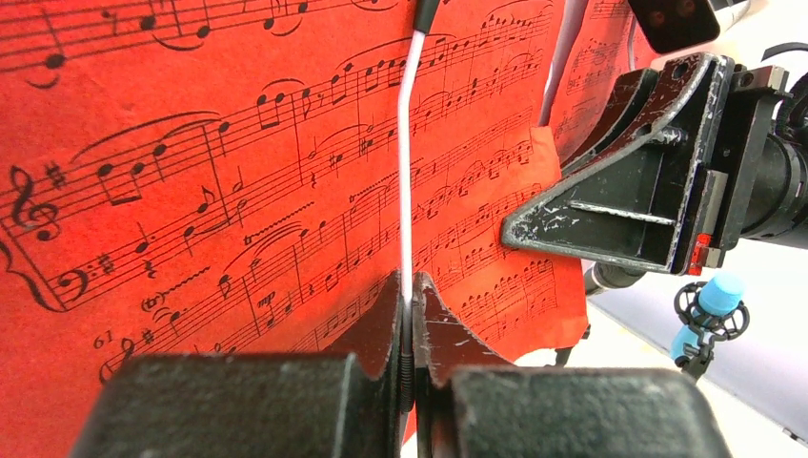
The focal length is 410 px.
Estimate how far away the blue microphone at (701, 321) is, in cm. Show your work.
Actual span: about 14.9 cm
Endpoints: (671, 353), (741, 280)
Span in the image = sqrt((741 - 671)^2 + (353 - 280)^2) = 101 px
Depth = focal length * actual span / span in the image = 410 * 14.9 / 101 = 60.5 cm
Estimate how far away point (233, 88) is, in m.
0.09
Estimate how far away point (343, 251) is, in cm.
13.9
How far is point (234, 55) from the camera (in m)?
0.09
